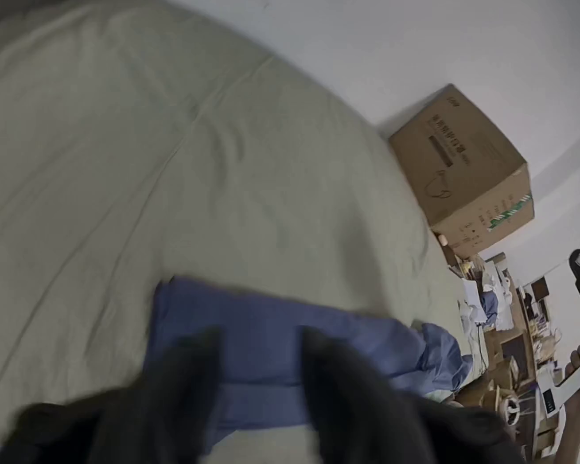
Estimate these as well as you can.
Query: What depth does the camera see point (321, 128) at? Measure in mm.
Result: 649
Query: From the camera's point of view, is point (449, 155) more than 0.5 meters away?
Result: yes
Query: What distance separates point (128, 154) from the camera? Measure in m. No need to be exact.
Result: 0.24
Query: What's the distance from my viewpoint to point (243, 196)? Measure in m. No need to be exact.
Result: 0.33
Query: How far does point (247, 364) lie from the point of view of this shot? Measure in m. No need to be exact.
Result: 0.22
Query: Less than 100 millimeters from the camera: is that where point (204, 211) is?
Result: no
